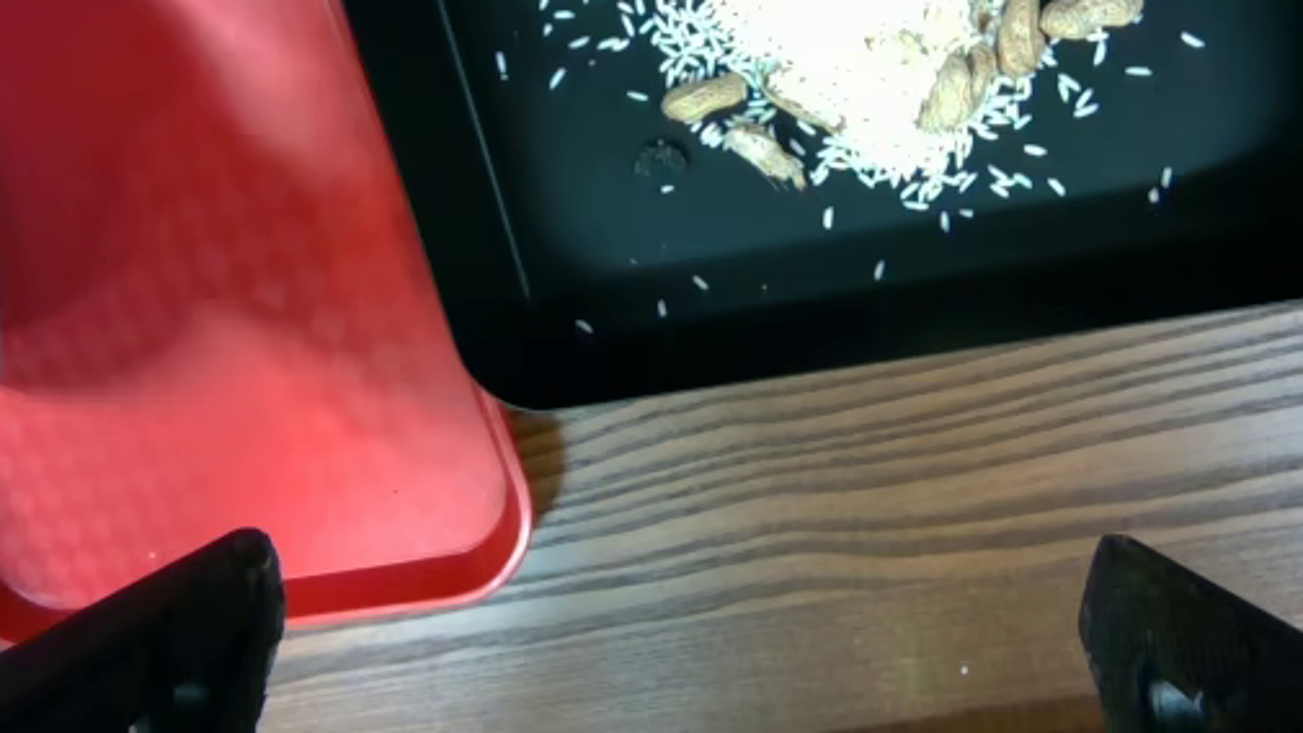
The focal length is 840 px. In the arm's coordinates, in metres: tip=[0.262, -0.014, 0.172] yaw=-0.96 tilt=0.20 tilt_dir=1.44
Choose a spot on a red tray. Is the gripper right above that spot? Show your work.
Red tray: pixel (238, 393)
Going straight down, the gripper lands at: (767, 213)
Error right in the picture ≈ -0.201 m
Error up in the picture ≈ -0.081 m
Picture right, in the arm's axes = (cos(yaw), sin(yaw)) = (cos(-0.96), sin(-0.96)) = (0.574, -0.819)
Picture up, in the arm's axes = (-sin(yaw), cos(yaw)) = (0.819, 0.574)
Move = error right × picture right + error up × picture up = -0.201 × (0.574, -0.819) + (-0.081) × (0.819, 0.574) = (-0.182, 0.118) m
Goal = tip + move = (0.262, -0.014) + (-0.182, 0.118) = (0.080, 0.104) m
Length of the move = √((-0.182)² + 0.118²) = 0.217 m
Lined up (within 0.02 m)? 0.217 ≥ 0.02, so no
